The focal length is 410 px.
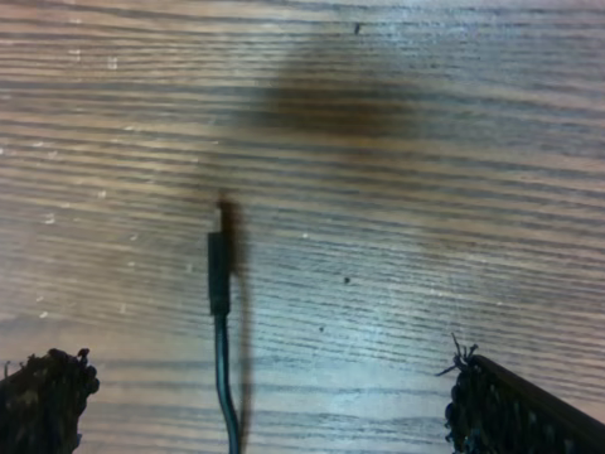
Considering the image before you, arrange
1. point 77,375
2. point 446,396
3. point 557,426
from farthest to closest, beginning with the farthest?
point 446,396 → point 77,375 → point 557,426

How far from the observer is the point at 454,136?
0.12m

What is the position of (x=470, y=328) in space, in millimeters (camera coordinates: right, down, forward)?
(54, 33, 135)

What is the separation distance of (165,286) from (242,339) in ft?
0.11

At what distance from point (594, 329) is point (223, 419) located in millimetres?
132

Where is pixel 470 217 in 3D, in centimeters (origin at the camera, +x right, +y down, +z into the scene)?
(4.9, -0.3, 12.4)

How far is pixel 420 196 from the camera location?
0.406 ft

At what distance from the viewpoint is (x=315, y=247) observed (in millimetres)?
133

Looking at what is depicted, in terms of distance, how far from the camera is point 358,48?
113mm

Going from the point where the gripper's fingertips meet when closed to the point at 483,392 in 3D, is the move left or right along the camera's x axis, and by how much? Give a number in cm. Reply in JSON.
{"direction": "right", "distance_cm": 4.4}

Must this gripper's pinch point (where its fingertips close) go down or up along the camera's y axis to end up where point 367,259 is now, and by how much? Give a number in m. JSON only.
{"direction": "up", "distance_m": 0.024}

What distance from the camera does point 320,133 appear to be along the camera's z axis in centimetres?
12.2

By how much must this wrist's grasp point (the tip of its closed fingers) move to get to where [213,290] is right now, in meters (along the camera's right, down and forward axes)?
(-0.022, -0.014, 0.034)

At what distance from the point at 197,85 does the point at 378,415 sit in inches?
5.08

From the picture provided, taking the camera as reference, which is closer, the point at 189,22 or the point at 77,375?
the point at 77,375

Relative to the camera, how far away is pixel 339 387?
148 mm

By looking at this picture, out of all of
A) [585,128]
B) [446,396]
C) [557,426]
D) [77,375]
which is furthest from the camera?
[446,396]

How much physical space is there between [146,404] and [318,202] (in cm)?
11.1

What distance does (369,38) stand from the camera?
0.368ft

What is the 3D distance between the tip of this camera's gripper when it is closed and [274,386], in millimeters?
63

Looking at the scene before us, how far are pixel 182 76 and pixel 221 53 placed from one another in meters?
0.01

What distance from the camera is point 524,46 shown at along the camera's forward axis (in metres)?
0.11

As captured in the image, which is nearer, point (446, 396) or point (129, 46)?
point (129, 46)

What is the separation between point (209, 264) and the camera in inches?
5.12

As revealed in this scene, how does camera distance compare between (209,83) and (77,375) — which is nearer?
(77,375)

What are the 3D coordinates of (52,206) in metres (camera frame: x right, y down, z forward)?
(-0.090, -0.007, 0.140)

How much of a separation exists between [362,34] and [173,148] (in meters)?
0.07
